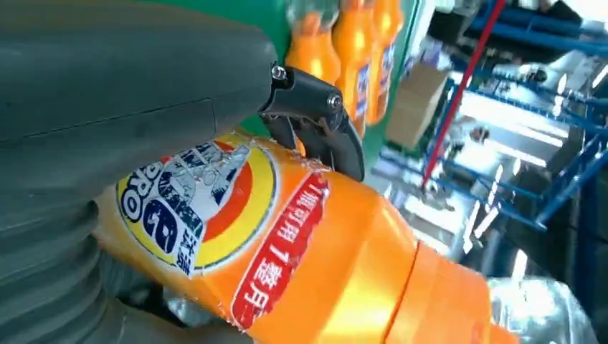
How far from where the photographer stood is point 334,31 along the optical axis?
0.440m

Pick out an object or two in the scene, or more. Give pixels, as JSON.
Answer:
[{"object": "slick printed label", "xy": [209, 208]}]

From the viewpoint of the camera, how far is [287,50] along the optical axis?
0.393 meters
